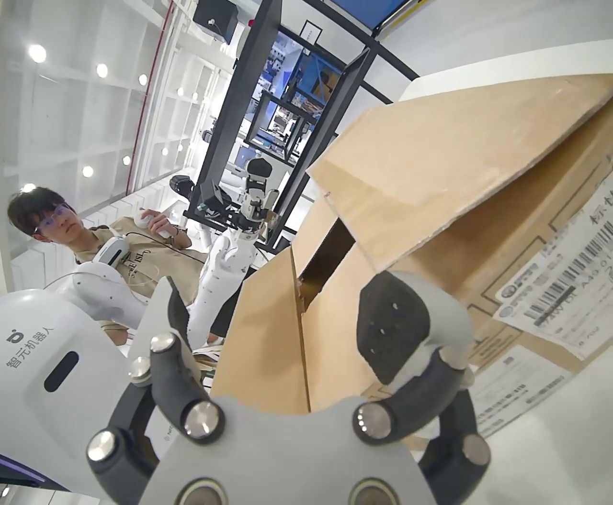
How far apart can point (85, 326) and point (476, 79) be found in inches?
32.78

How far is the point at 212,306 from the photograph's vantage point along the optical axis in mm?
667

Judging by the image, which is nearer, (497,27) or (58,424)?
(58,424)

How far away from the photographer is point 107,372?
16.67 inches

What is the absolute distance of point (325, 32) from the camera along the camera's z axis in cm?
347.9

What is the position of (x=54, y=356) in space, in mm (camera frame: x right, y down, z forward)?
(-384, 163, 363)

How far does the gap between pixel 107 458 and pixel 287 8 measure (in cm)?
507.0

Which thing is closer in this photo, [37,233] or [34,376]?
[34,376]

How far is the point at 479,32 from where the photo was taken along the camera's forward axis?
1.26 metres

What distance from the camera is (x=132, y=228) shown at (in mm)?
1021

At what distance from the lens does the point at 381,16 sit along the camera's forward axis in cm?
302.9

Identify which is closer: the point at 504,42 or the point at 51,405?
the point at 51,405

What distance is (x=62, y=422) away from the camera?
338 millimetres

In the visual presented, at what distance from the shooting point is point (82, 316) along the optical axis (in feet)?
1.44

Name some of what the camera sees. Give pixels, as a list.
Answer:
- box [455,158]

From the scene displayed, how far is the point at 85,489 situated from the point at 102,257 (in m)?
0.77

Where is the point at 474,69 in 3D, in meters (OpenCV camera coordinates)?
(0.328, -0.336, 0.382)

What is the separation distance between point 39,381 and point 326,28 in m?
4.99
